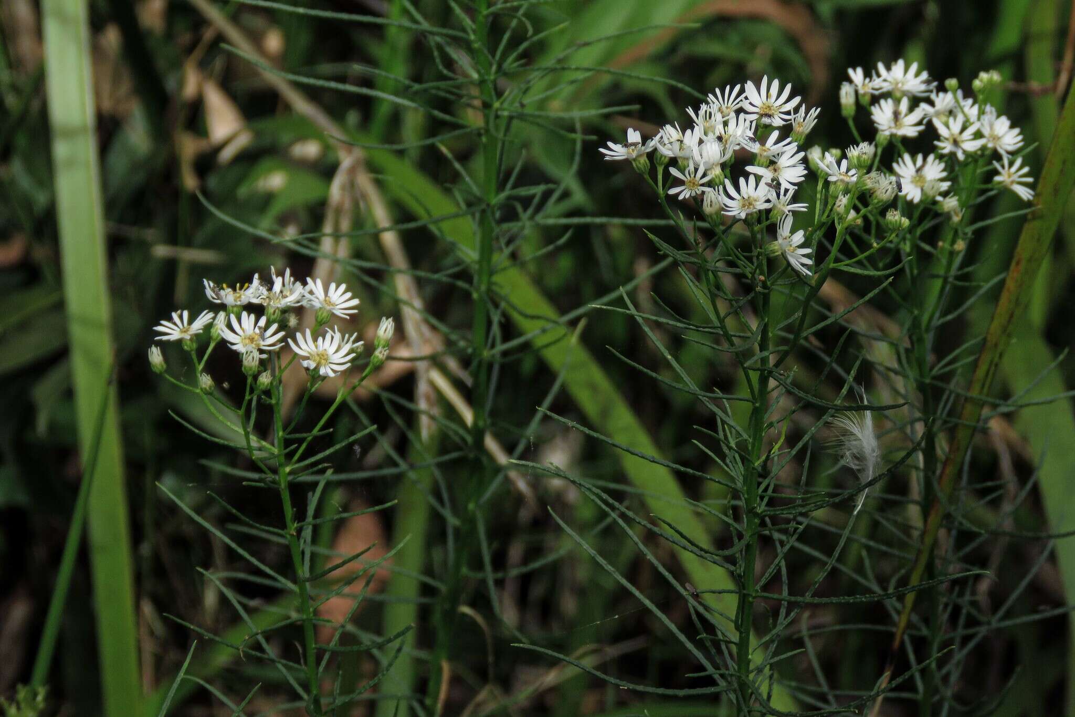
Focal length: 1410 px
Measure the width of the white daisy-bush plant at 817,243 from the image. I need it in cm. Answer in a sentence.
The physical width of the white daisy-bush plant at 817,243 comes out to 10.2 centimeters.

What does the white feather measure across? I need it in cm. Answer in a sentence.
The real-world width of the white feather is close to 1.2 centimeters.

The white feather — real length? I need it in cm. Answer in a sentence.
Physically, the white feather is about 3.3 centimeters in length.

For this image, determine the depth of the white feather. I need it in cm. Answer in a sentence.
The estimated depth of the white feather from the camera is 38.3 centimeters.

